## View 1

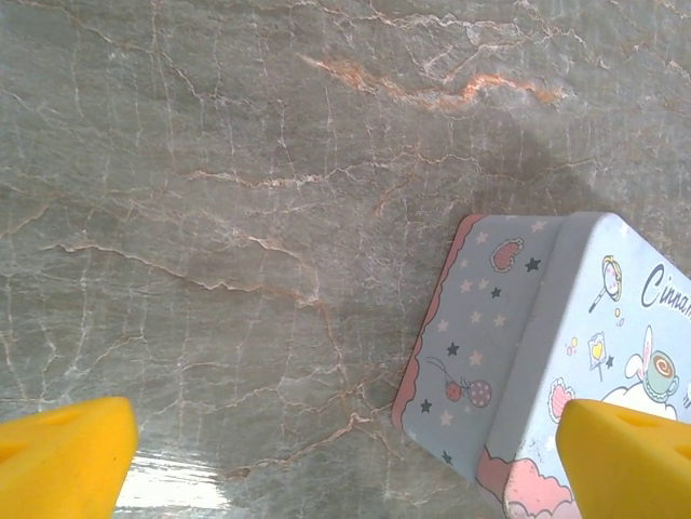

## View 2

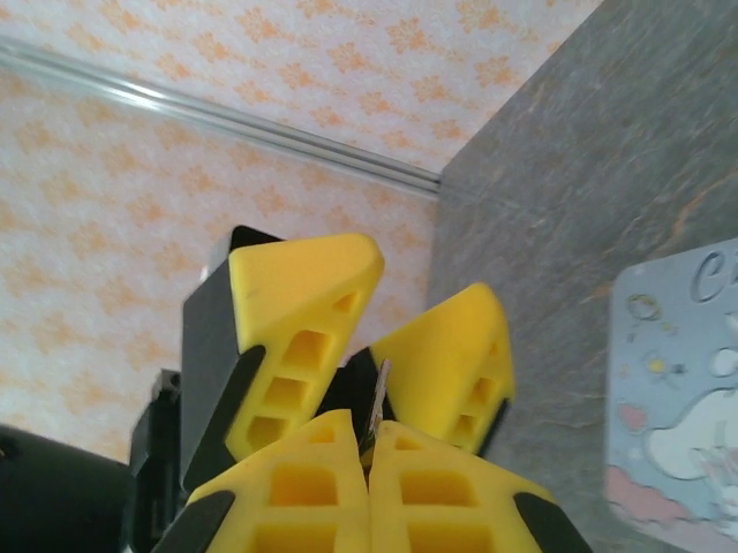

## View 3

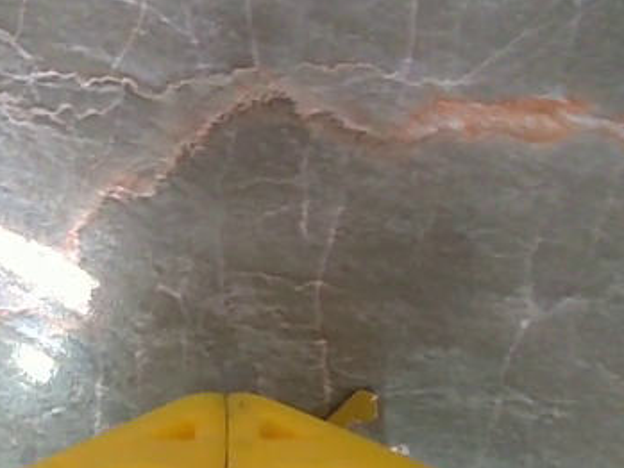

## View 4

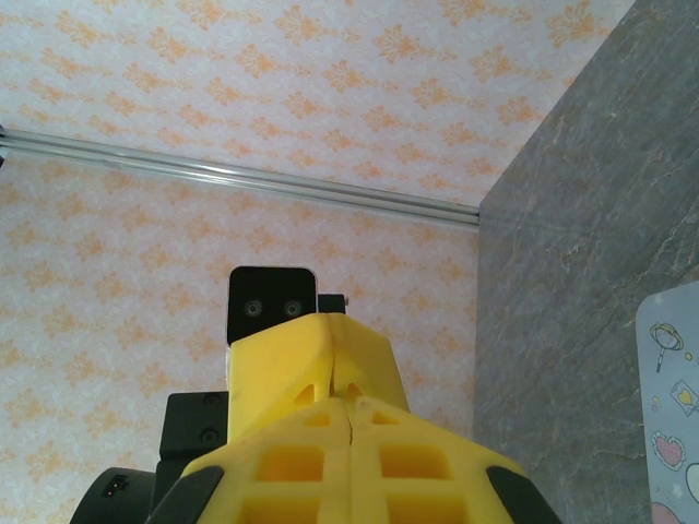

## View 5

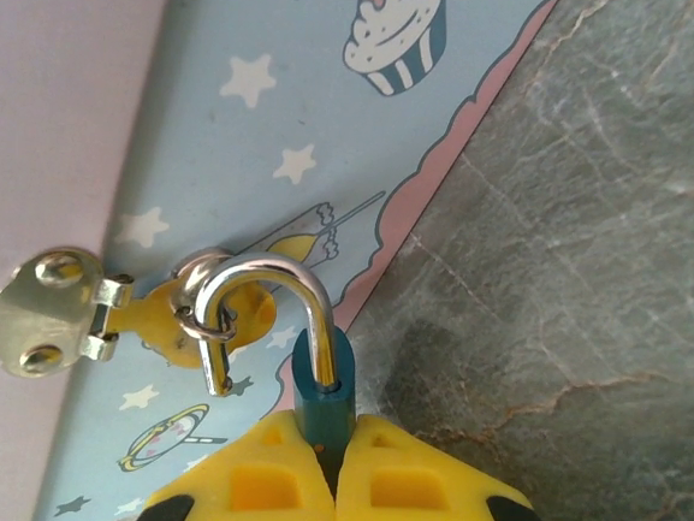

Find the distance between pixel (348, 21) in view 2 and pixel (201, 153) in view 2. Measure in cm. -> About 35.0 centimetres
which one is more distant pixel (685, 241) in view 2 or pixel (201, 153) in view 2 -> Pixel (201, 153) in view 2
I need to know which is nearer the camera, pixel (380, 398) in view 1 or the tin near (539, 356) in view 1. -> The tin near (539, 356) in view 1
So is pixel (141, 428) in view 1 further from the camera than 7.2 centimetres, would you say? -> Yes
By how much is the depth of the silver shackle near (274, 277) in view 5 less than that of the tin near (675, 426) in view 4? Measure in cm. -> 13.3 centimetres
